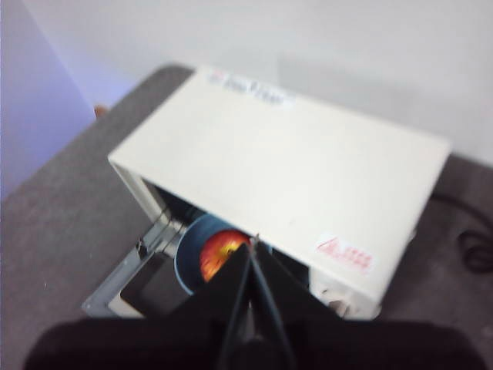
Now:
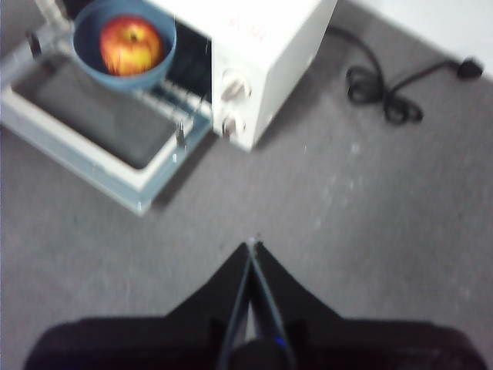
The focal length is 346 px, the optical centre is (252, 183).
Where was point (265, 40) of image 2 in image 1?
[369, 262]
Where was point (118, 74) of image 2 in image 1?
hidden
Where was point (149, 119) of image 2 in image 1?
hidden
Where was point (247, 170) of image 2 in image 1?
hidden
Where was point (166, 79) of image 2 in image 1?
hidden
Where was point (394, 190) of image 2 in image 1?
out of view
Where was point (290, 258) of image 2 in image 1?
out of view
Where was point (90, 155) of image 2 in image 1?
hidden
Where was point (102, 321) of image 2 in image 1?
on the gripper
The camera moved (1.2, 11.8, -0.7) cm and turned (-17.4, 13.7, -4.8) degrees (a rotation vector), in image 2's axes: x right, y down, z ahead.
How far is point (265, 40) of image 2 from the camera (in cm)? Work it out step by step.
In image 1: (369, 262)
Lens distortion: small
With the camera's turn undone = (369, 262) rotated by (17.4, -13.7, 4.8) degrees = (278, 159)
Parallax in y = 159 − 40 = 119 px
Pixels from centre = 159 − 183 = -24 px
Depth = (focal length × move down − pixels from centre × move ahead) / parallax = (346 × 11.8 − (-24) × (-0.7)) / 119 = (4082.8 − 16.8) / 119 = 4066 / 119 = 34.2 cm
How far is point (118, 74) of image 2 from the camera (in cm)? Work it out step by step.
In image 1: hidden, so can't triangulate
Estimated depth ≈ 40.8 cm
